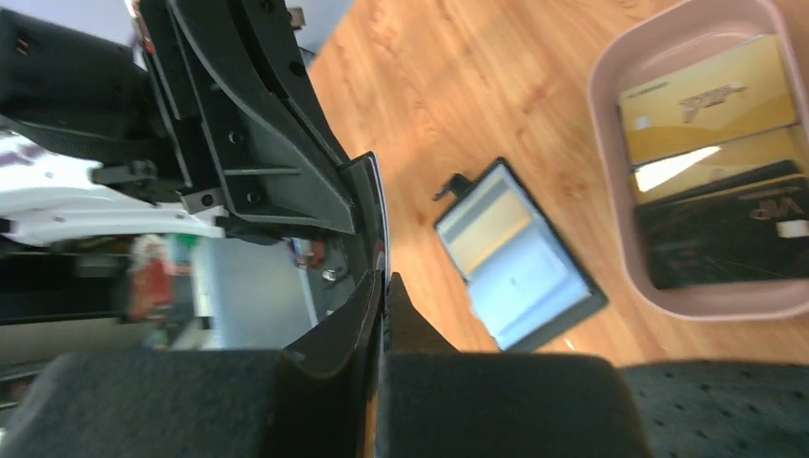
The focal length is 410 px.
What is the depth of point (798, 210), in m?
0.22
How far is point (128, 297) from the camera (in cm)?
371.9
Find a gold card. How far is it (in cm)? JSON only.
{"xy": [720, 100], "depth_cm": 25.2}
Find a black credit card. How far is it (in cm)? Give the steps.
Pixel: (726, 236)
Opposite edges: (721, 191), (729, 282)
Span in the image = sqrt((729 - 721)**2 + (282 - 191)**2) = 91 px
True span ~ 5.5 cm
Depth = focal length * true span / span in the image = 410 * 5.5 / 91 = 24.8 cm
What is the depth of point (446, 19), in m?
0.45
